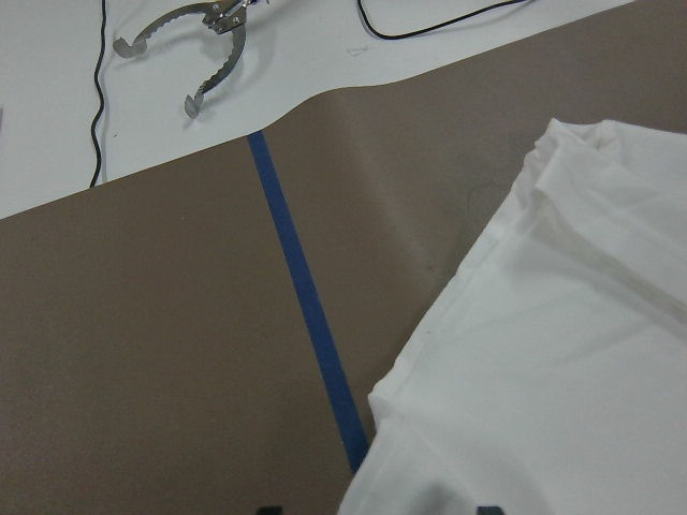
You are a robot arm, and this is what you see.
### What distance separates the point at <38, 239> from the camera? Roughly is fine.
30 cm

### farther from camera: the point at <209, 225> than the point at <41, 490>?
Yep

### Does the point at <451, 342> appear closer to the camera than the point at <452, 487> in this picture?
Nope

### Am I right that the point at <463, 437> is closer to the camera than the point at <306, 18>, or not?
Yep

